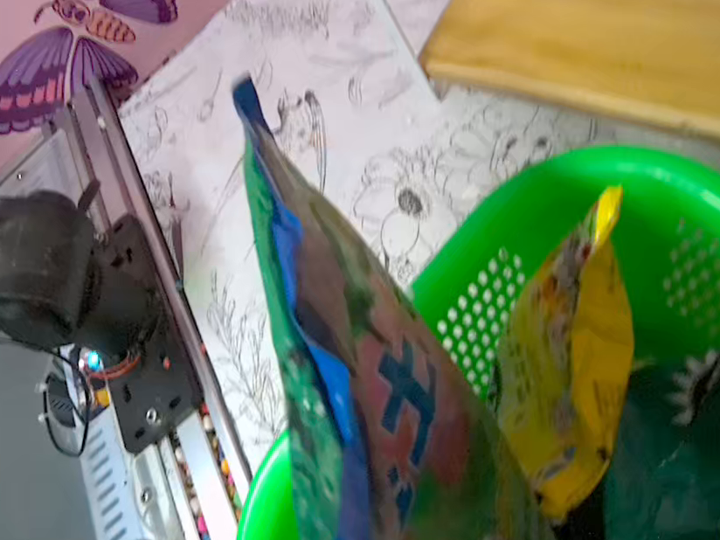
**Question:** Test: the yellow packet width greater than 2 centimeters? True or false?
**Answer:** true

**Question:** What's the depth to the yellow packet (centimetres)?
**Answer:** about 20 centimeters

